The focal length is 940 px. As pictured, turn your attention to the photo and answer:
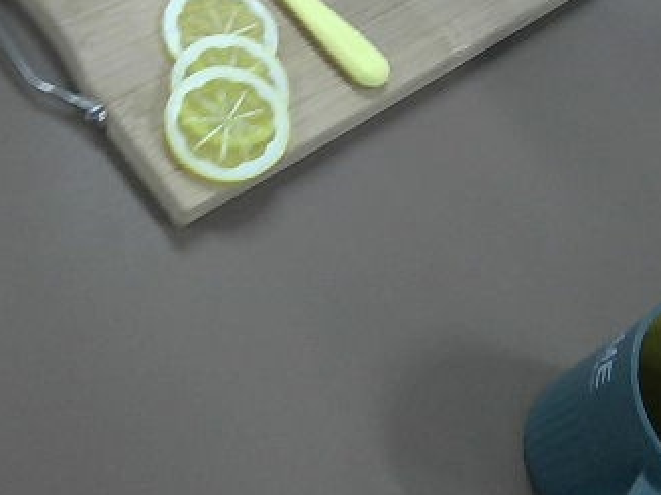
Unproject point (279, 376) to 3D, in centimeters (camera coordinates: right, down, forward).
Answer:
(-2.2, 5.6, 41.1)

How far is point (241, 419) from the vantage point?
39.8cm

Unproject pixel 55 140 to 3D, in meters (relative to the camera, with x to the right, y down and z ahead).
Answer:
(-0.125, -0.049, 0.426)

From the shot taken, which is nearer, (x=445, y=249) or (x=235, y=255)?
(x=235, y=255)

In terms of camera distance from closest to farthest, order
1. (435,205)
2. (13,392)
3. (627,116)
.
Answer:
(13,392) < (435,205) < (627,116)

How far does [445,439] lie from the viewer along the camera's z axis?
42.2cm

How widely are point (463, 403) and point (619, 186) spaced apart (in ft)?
0.54

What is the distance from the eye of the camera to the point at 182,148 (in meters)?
0.42

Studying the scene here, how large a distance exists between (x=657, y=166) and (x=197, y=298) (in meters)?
0.28

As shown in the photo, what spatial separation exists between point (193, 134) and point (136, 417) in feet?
0.42

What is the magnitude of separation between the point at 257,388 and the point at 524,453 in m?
0.13

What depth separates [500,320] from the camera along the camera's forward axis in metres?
0.46

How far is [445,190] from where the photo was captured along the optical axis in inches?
18.87

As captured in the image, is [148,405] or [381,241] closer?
[148,405]

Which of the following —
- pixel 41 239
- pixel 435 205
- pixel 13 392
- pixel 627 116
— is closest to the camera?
pixel 13 392

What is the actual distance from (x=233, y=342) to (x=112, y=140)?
0.363 ft

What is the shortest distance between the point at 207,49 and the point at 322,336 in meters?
0.14

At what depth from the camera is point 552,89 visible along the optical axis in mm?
531

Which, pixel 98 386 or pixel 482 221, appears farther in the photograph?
pixel 482 221

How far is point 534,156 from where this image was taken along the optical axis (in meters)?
0.51

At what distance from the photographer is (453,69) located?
1.693 ft

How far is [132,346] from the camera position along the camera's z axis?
397 mm

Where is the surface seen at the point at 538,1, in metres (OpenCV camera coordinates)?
(0.119, -0.141, 0.536)
